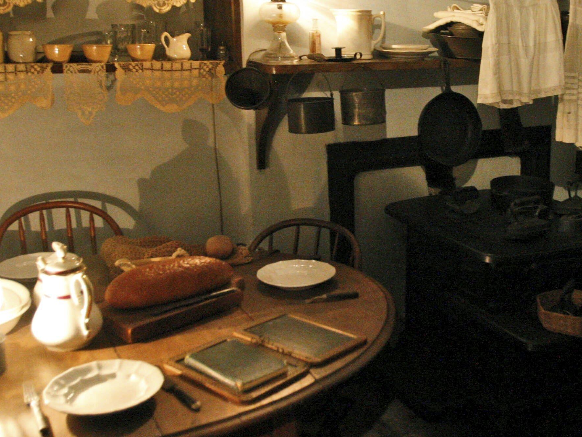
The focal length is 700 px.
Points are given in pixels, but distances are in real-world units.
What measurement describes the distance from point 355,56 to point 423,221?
0.72 m

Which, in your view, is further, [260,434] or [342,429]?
[342,429]

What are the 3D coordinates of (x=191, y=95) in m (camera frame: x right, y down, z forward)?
(-0.36, -0.47, 2.71)

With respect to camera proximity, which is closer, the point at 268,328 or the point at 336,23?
the point at 268,328

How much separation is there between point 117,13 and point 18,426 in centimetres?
178

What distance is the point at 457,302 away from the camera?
2.70 meters

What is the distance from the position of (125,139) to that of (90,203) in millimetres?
289

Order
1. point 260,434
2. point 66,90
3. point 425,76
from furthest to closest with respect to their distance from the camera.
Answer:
point 425,76 > point 66,90 > point 260,434

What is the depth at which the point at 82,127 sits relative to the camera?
2869 mm

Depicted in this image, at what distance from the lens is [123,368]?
173cm

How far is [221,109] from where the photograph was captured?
118 inches

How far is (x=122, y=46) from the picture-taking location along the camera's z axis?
2.77 meters

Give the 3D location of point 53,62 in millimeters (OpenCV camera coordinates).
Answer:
(-818, -553, 2593)

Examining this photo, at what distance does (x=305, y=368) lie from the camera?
1724 millimetres

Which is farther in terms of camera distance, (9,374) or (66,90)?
(66,90)

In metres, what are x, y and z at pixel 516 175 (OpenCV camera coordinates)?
(1.08, -0.21, 3.26)

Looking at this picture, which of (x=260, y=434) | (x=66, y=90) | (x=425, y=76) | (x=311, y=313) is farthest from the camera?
(x=425, y=76)

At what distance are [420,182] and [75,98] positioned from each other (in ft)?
4.97

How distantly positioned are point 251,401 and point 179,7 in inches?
73.3

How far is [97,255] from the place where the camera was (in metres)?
2.66

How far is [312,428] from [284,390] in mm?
1216

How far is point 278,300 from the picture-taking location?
7.14 feet

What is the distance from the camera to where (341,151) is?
3042mm
